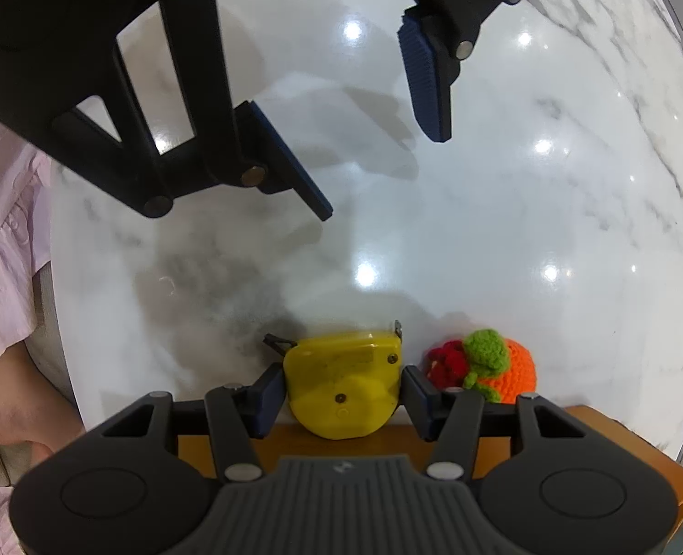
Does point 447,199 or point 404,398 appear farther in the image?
point 447,199

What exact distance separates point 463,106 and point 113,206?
19.5 centimetres

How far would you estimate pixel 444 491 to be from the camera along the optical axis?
4.7cm

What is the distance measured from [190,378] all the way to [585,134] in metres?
0.276

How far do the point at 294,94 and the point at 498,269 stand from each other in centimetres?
13.7

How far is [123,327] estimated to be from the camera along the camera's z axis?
0.160 meters

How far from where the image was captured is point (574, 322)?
0.564 ft

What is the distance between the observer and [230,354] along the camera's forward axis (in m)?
0.163

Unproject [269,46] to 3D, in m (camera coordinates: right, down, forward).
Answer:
(-0.037, -0.120, 0.145)

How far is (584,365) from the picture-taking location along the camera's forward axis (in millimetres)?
175

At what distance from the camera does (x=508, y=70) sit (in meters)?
0.156

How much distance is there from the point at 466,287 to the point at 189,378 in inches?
6.01

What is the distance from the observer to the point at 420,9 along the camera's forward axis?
3.00 inches

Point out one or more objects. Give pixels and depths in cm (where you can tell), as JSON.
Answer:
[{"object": "crocheted orange fruit", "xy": [497, 363], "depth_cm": 13.2}, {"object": "yellow tape measure", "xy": [344, 386], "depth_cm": 12.2}, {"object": "counter", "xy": [488, 239], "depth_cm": 16.5}, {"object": "pink sleeve", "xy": [11, 276]}, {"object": "orange box", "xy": [277, 444]}]

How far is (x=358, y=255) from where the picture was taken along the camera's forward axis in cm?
16.3

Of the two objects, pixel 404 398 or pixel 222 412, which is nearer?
pixel 222 412

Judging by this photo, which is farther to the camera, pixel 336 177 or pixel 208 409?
pixel 336 177

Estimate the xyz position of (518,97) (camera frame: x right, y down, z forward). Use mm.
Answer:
(100, -105, 158)
